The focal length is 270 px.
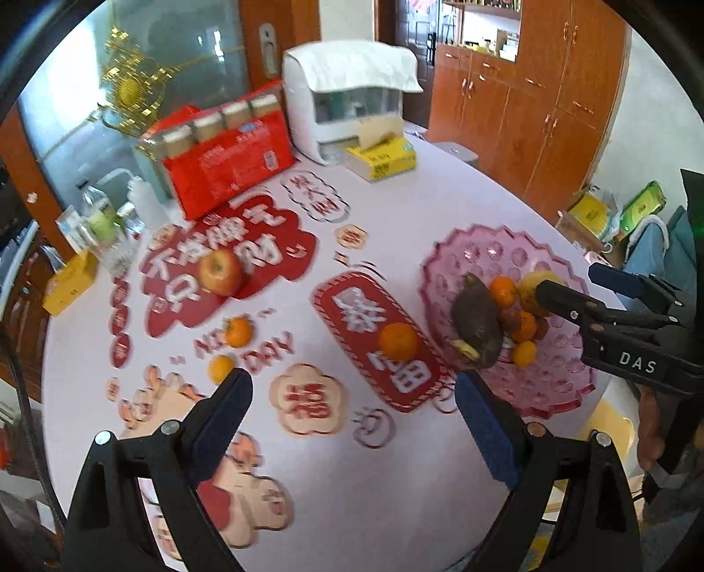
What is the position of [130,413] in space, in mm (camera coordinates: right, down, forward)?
(-311, 163, 263)

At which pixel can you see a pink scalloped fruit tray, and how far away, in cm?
(545,386), 24.6 cm

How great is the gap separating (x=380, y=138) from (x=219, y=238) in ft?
1.269

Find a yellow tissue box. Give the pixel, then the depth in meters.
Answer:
(381,160), 0.502 meters

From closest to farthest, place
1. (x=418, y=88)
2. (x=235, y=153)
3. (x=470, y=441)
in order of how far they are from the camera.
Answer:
(x=470, y=441) < (x=235, y=153) < (x=418, y=88)

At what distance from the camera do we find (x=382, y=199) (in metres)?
0.494

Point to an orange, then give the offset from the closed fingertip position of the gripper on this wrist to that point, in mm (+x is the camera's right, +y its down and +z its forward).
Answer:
[398, 342], offset (53, 14, 163)

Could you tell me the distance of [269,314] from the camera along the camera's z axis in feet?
1.164

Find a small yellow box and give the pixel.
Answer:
(71,280)

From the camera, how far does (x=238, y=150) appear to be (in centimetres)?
45.3

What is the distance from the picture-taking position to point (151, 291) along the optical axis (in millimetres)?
385

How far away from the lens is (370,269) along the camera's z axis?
0.396 meters

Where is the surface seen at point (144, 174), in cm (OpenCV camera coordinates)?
(-52.9, -31.8, 49.0)

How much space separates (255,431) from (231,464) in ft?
0.171

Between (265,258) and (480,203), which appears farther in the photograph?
(480,203)

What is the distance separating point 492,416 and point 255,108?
2.008 ft

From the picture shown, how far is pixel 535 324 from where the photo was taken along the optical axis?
28.9cm

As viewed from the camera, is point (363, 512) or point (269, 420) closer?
point (363, 512)

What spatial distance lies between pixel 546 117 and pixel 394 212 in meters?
1.593

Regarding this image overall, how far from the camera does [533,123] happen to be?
1159 millimetres

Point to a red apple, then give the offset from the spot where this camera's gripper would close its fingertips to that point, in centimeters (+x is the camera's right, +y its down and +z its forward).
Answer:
(221, 271), offset (-17.6, -7.1, 21.1)

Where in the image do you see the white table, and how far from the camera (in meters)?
(439,212), 0.474 meters

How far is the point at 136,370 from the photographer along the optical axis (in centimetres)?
30.1
